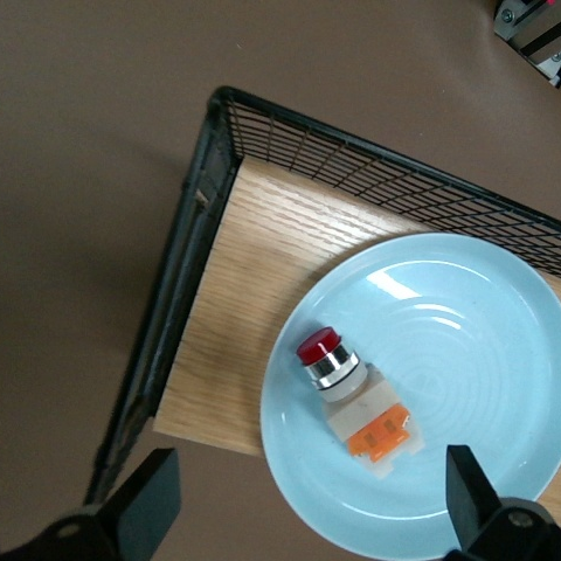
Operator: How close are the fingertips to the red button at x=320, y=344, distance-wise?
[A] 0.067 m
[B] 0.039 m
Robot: A
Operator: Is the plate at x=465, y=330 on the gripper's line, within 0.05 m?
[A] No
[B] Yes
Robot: A
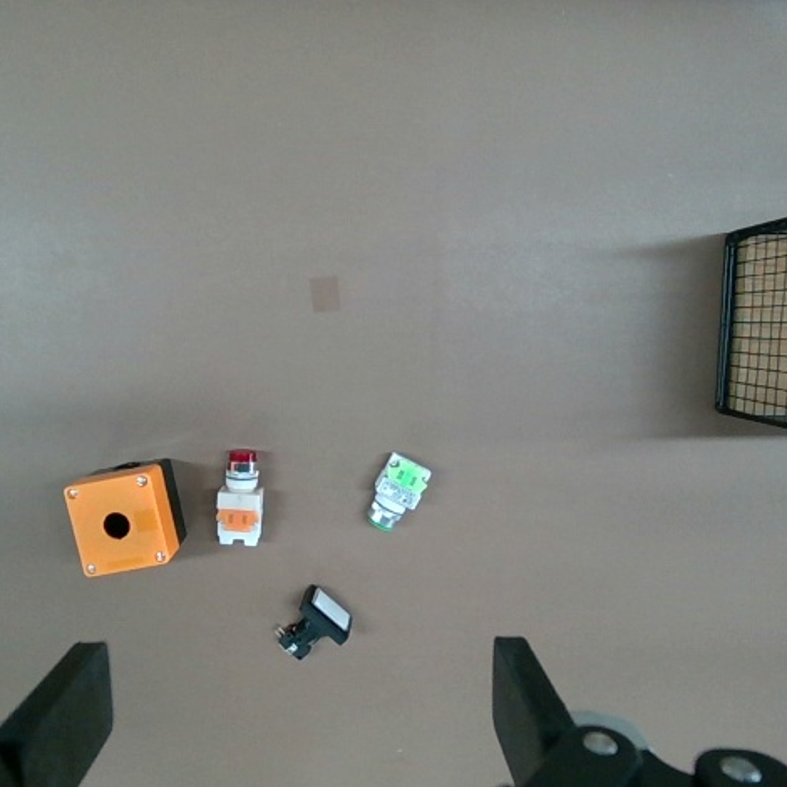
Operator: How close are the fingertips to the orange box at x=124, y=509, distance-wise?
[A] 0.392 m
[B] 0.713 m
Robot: A
